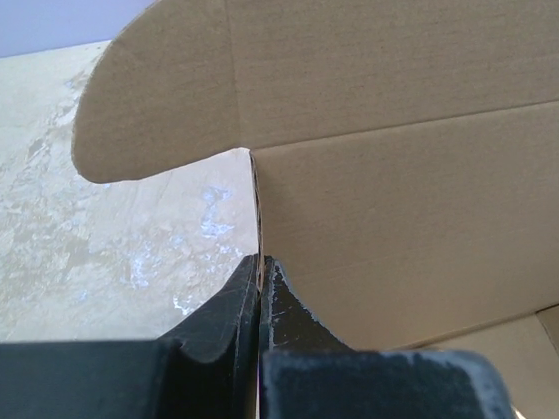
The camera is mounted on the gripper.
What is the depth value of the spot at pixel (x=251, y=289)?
About 10.9 cm

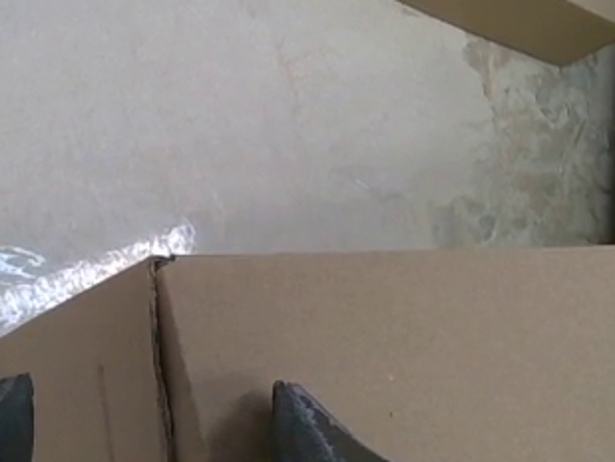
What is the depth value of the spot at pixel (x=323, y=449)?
About 10.5 cm

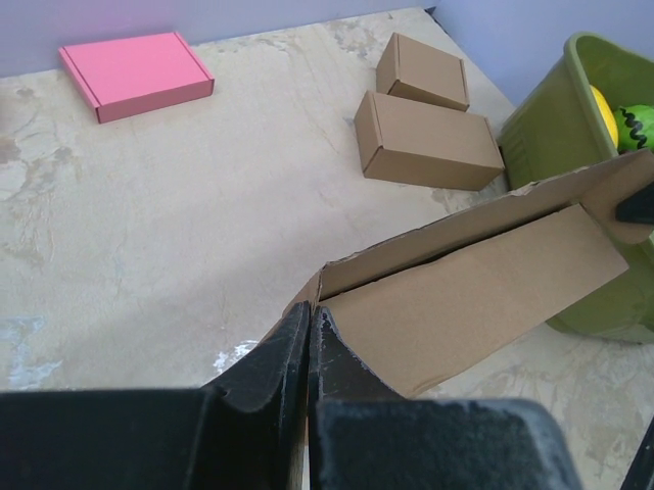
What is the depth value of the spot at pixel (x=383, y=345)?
About 19.1 cm

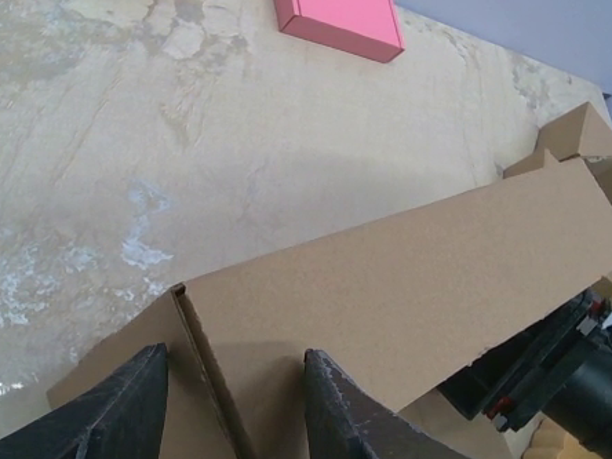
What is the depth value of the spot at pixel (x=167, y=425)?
About 15.8 cm

